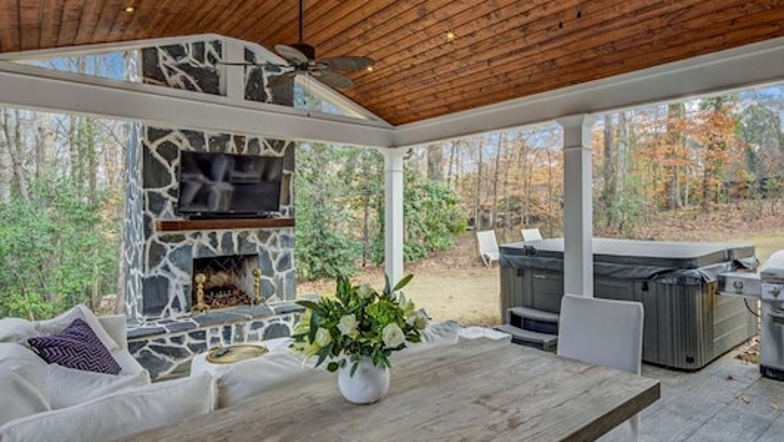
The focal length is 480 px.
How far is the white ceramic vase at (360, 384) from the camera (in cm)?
173.9
